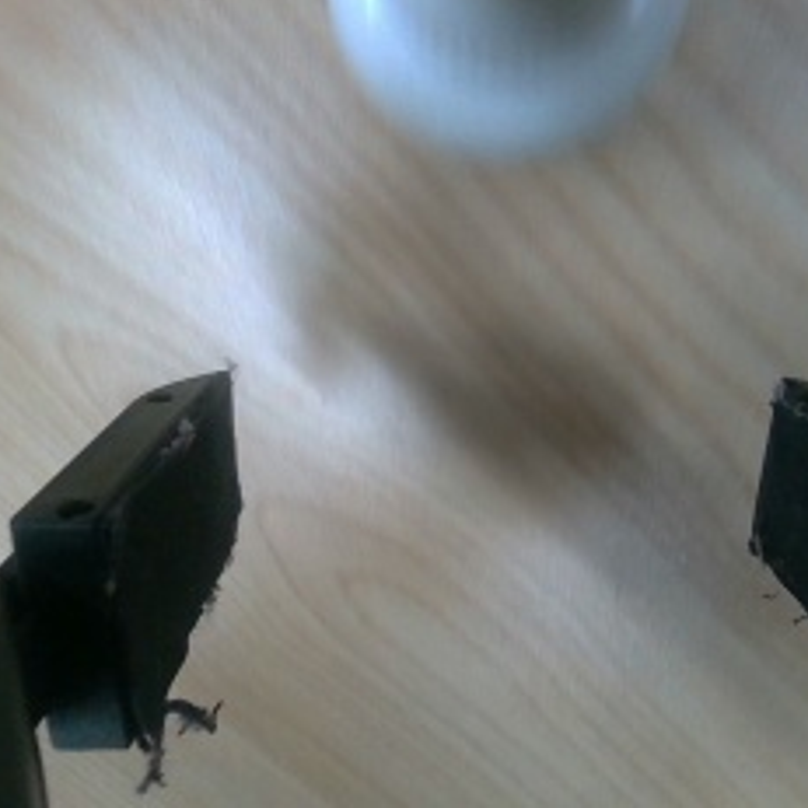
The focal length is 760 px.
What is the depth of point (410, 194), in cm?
11.7
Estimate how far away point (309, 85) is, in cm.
11.3
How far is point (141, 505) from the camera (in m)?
0.07
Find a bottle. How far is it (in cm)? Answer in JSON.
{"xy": [508, 50], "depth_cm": 10.8}
